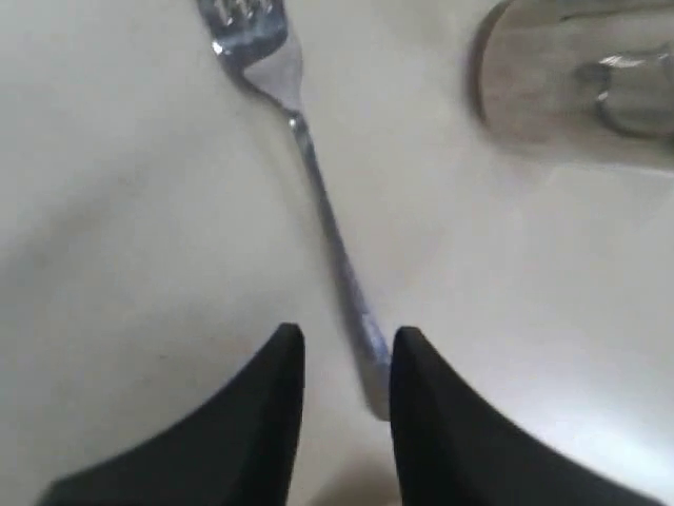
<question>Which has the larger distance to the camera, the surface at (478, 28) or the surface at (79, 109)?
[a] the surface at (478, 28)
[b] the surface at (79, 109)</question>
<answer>a</answer>
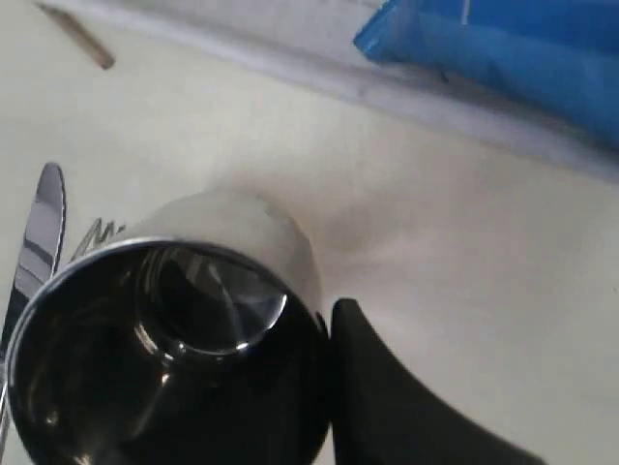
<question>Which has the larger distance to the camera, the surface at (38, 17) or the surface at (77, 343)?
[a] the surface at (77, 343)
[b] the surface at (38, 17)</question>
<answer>b</answer>
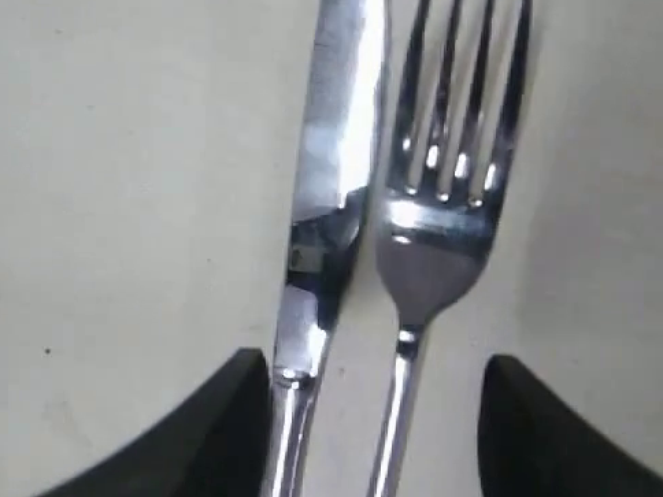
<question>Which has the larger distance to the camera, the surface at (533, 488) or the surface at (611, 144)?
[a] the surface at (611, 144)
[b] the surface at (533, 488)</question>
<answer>a</answer>
